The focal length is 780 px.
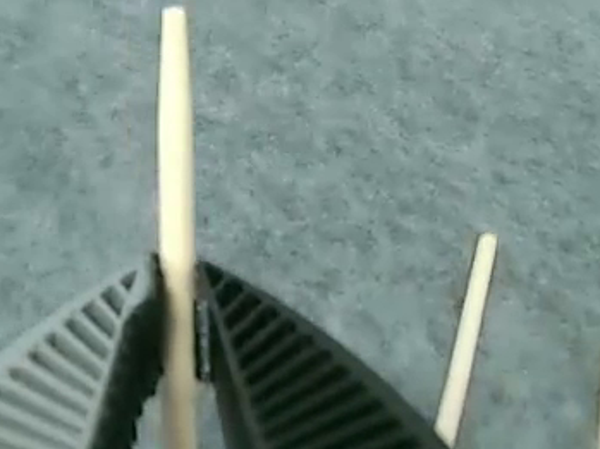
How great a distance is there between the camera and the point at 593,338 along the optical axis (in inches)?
9.47

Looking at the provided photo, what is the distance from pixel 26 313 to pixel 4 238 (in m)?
0.023

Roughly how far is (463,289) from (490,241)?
2.1 centimetres

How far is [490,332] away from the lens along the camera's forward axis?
0.231 metres

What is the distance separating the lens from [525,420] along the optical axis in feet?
0.723

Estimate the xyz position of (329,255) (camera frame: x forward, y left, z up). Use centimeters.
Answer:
(23.0, -0.8, -0.9)

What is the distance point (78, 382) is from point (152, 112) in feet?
0.490

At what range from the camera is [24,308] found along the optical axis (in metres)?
0.188

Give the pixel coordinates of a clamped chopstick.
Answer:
(174,119)

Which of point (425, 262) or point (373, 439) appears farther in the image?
point (425, 262)

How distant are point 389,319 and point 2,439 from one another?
149mm

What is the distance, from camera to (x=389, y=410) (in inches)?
3.76

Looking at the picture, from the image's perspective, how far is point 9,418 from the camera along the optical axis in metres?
0.090

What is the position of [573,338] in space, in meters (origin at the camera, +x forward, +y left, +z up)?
(0.238, -0.078, -0.032)

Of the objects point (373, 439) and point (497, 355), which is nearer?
point (373, 439)

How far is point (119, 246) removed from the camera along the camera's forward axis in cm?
20.6

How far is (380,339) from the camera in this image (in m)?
0.221
